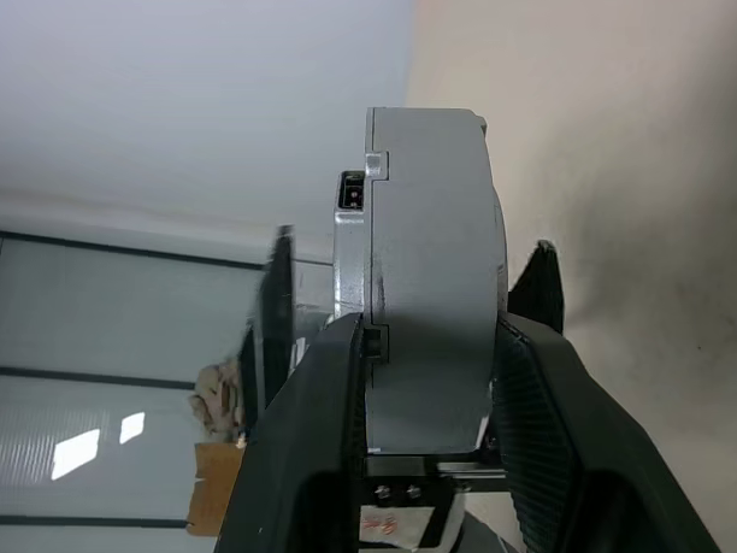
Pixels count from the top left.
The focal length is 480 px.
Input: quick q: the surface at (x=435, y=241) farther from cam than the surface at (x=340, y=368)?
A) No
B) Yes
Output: B
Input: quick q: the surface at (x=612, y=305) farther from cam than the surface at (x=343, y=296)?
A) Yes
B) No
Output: A
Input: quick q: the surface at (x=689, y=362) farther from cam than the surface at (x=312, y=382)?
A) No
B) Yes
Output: B
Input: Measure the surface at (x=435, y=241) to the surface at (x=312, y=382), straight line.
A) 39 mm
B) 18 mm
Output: A
